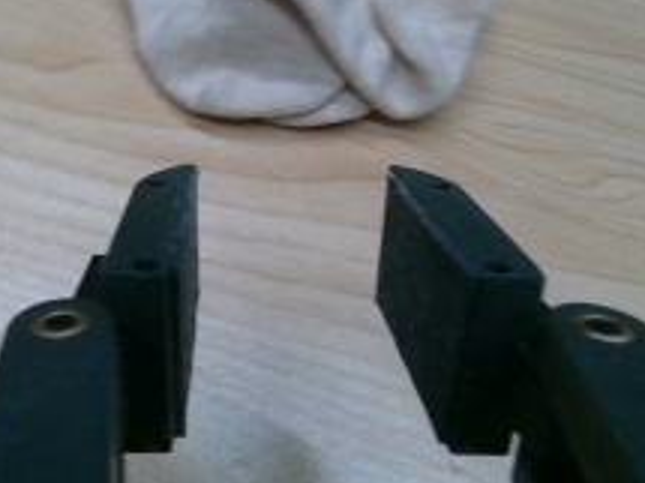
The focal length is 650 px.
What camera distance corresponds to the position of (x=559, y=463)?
71 millimetres

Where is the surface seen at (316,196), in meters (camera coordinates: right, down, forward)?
(-0.002, -0.012, 0.169)

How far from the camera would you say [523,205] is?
0.603 ft

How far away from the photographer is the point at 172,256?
7.5 cm

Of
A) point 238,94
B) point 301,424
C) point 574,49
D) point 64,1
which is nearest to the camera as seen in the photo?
point 301,424

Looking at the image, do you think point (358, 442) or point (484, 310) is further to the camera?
point (358, 442)

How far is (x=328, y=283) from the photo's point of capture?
0.504 ft

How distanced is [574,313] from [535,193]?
119 millimetres

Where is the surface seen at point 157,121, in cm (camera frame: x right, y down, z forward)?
(-4.5, -3.3, 17.4)

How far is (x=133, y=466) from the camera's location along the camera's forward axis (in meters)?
0.119

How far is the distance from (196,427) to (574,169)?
13.3 cm

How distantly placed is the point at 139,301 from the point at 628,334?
0.052m

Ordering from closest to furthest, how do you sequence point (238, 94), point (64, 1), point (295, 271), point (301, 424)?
point (301, 424) → point (295, 271) → point (238, 94) → point (64, 1)

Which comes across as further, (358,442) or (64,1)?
(64,1)

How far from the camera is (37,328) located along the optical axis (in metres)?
0.065

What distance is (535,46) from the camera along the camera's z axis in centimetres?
23.5

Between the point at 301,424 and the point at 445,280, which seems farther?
the point at 301,424

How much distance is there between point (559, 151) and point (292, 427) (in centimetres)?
12.1

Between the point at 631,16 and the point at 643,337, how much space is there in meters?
0.230

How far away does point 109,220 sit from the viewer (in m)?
0.150

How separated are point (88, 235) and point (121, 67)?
2.46 inches

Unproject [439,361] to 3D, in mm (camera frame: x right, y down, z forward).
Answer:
(14, 15, 84)

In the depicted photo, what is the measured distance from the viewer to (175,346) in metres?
0.076
